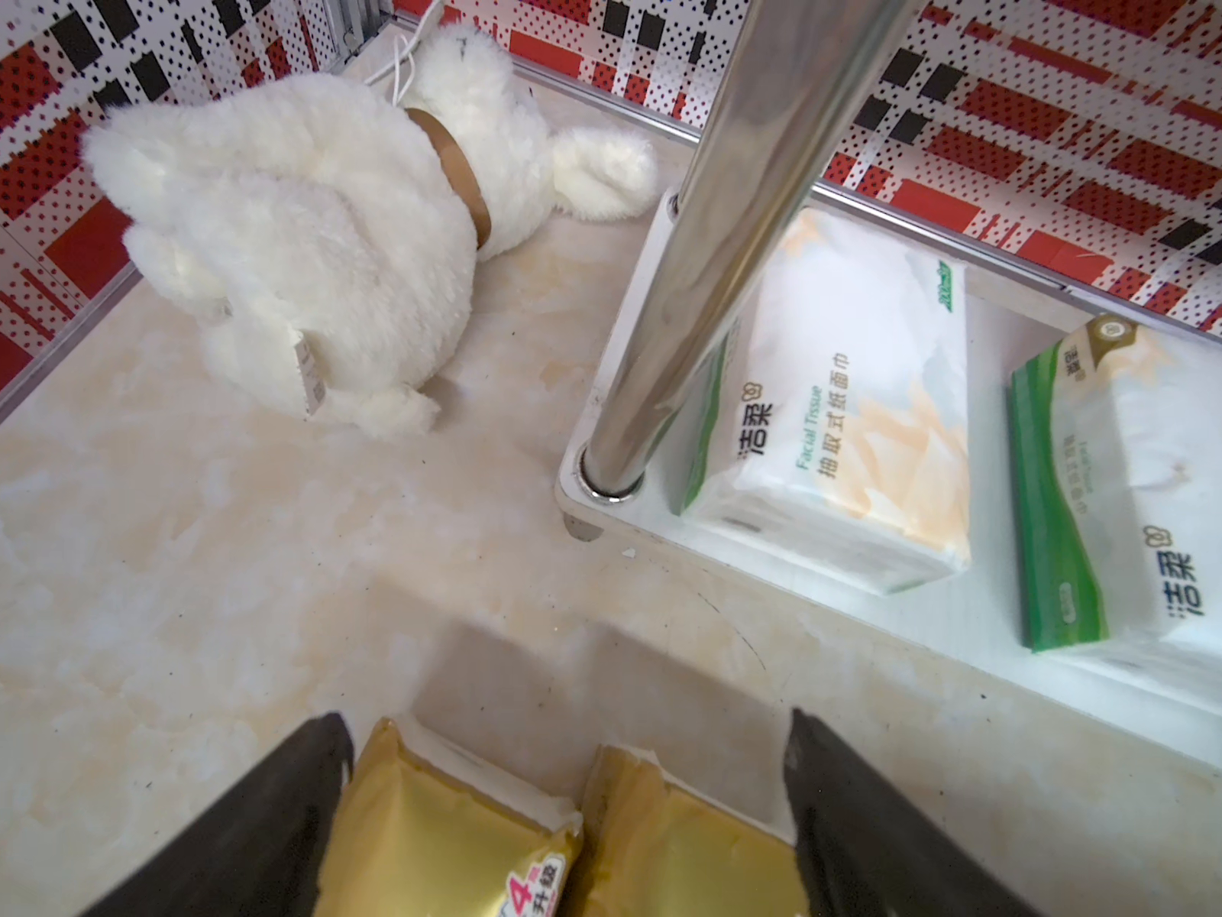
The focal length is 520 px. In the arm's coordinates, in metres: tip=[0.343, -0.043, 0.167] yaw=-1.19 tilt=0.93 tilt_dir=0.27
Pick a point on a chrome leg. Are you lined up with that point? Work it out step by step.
Chrome leg: pixel (813, 49)
Where the gripper would land if lowered straight down: (510, 731)
Offset right in the image: about 0.028 m
Offset up in the image: about 0.087 m
Image right, in the arm's axes = (cos(yaw), sin(yaw)) = (cos(-1.19), sin(-1.19)) = (0.372, -0.928)
Image up, in the arm's axes = (-sin(yaw), cos(yaw)) = (0.928, 0.372)
Move = offset right * image right + offset up * image up = 0.028 * (0.372, -0.928) + 0.087 * (0.928, 0.372) = (0.091, 0.006) m
New position = tip + move = (0.343, -0.043) + (0.091, 0.006) = (0.434, -0.037) m
Length of the move = sqrt(0.091^2 + 0.006^2) = 0.091 m
Lined up (within 0.02 m)? 0.091 >= 0.02, so no
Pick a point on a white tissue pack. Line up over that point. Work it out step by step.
White tissue pack: pixel (828, 475)
Where the gripper would land if lowered straight down: (510, 731)
Offset right in the image: about 0.095 m
Offset up in the image: about 0.072 m
Image right, in the arm's axes = (cos(yaw), sin(yaw)) = (cos(-1.19), sin(-1.19)) = (0.372, -0.928)
Image up, in the arm's axes = (-sin(yaw), cos(yaw)) = (0.928, 0.372)
Move = offset right * image right + offset up * image up = 0.095 * (0.372, -0.928) + 0.072 * (0.928, 0.372) = (0.102, -0.061) m
New position = tip + move = (0.343, -0.043) + (0.102, -0.061) = (0.445, -0.104) m
Length of the move = sqrt(0.102^2 + (-0.061)^2) = 0.119 m
Lined up already (within 0.02 m)? 0.119 >= 0.02, so no
